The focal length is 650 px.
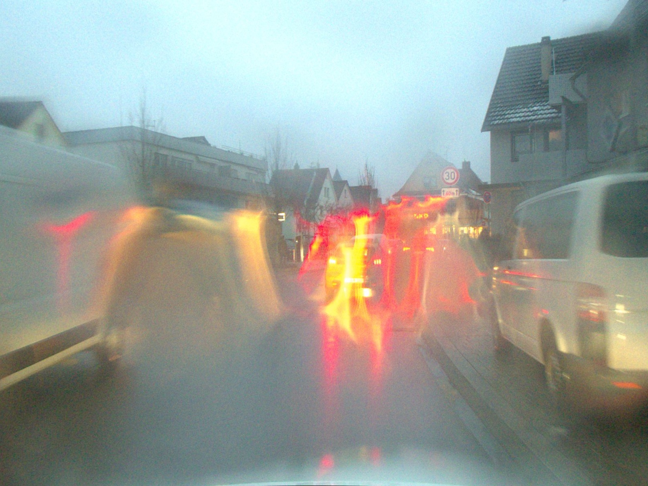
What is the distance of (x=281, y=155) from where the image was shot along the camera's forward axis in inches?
1347

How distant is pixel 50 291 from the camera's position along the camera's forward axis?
19.8 ft

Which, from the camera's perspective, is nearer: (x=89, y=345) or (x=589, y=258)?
(x=589, y=258)

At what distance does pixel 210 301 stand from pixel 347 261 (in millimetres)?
7489

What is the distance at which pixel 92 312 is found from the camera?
7133 mm

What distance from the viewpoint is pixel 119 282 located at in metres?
8.07

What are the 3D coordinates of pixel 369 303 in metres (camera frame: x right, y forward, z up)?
(1.21, 17.49, -1.55)

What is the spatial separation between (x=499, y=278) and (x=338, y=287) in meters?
9.16

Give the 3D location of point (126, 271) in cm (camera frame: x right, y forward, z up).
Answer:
(-256, 845, -36)

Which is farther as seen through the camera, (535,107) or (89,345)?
(535,107)

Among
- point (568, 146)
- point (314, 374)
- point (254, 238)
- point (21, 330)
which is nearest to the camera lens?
point (21, 330)

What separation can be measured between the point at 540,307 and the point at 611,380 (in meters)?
1.45

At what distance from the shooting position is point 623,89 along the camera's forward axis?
1925 cm

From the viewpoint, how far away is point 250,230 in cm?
3836

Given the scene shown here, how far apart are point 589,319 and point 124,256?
5.56 meters

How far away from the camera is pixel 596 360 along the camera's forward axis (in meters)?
5.01

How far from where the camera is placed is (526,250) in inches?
331

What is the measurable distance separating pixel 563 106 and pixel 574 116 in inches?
163

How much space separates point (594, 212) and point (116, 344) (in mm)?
5644

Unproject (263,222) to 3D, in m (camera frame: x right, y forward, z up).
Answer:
(-3.71, 39.84, 1.19)

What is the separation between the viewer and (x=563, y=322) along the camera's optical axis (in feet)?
18.2

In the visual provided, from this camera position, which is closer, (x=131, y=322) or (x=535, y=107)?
(x=131, y=322)

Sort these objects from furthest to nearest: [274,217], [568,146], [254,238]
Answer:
[254,238], [274,217], [568,146]
